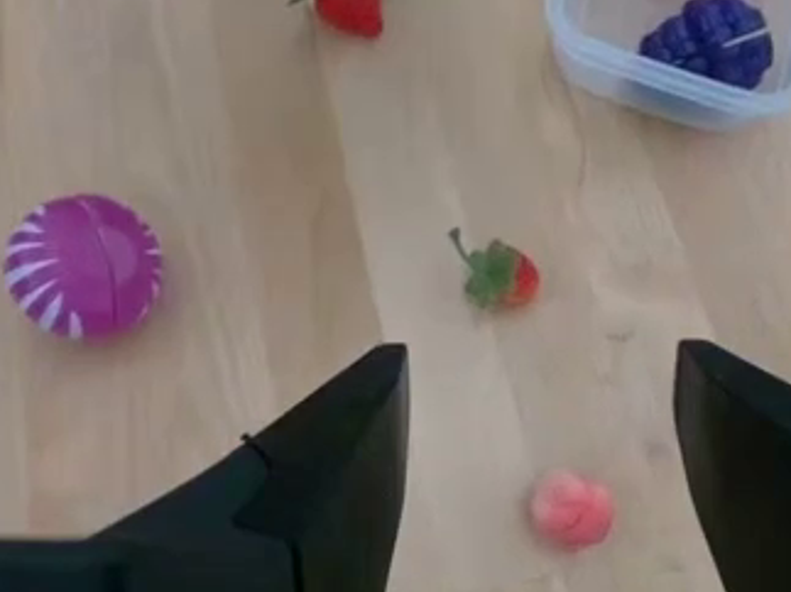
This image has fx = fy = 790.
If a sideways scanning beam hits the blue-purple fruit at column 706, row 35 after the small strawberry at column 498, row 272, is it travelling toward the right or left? right
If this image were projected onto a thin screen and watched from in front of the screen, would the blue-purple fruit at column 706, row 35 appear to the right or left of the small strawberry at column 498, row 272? right
